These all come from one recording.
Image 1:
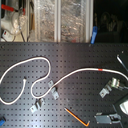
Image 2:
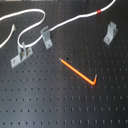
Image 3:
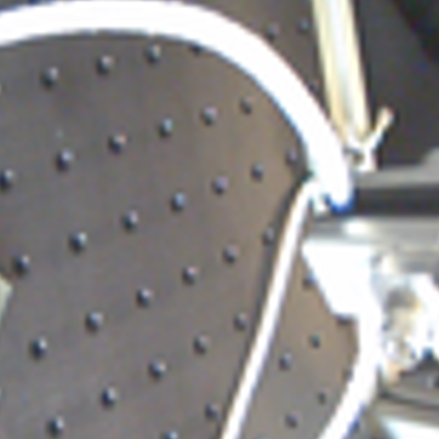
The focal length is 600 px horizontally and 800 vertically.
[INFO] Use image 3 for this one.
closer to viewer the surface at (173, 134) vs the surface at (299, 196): The surface at (173, 134)
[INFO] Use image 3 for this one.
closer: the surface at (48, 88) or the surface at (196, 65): The surface at (48, 88)
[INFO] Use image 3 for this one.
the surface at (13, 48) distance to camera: 21.2 cm
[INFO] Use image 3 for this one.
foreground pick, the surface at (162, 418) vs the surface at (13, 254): The surface at (13, 254)
